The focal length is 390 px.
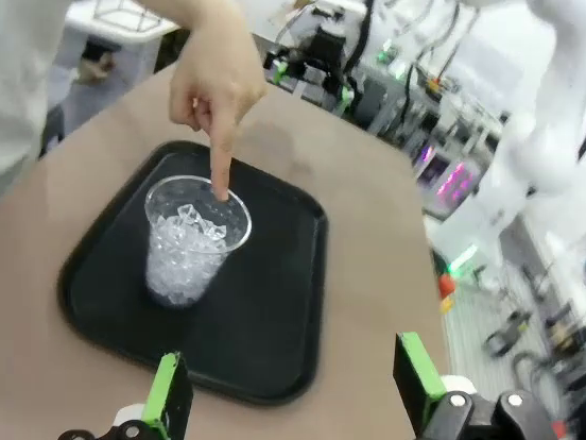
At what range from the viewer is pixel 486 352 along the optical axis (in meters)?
0.690

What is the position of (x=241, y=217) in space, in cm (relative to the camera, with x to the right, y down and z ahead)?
(-4.6, -0.2, 34.5)

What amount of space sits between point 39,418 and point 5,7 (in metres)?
0.385

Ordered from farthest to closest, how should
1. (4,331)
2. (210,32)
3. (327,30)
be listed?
1. (327,30)
2. (210,32)
3. (4,331)

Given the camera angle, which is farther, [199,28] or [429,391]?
[199,28]

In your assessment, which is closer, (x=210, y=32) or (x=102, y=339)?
(x=102, y=339)

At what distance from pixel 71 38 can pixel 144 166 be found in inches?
102.85

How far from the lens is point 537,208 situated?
2.789 m

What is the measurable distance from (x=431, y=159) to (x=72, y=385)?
2.631m

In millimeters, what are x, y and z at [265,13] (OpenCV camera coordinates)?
(-275, -2143, 3596)

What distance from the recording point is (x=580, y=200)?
2.408m

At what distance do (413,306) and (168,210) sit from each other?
1.191 ft

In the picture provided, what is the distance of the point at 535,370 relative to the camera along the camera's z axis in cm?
77.5

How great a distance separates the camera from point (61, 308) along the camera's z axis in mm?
306

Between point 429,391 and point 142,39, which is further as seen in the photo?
point 142,39

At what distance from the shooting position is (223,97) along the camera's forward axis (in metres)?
0.329

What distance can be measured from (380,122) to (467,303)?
1.907m

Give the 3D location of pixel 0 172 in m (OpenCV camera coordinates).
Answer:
(-0.378, -0.063, 0.393)

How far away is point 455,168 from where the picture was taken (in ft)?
8.354

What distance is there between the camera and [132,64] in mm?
2319

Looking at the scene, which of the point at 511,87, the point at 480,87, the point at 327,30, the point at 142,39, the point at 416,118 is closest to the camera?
the point at 327,30

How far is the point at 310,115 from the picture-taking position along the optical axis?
840 mm

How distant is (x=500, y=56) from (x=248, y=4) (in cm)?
263.7
